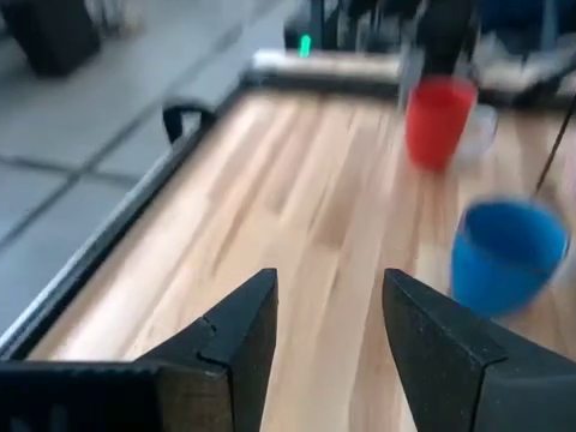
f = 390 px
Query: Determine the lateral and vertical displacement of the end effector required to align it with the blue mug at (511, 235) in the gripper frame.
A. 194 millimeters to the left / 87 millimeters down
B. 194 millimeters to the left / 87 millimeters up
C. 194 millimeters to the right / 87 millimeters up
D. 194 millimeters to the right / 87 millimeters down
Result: D
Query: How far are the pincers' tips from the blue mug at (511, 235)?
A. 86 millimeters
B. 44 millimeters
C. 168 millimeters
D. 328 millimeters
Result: D
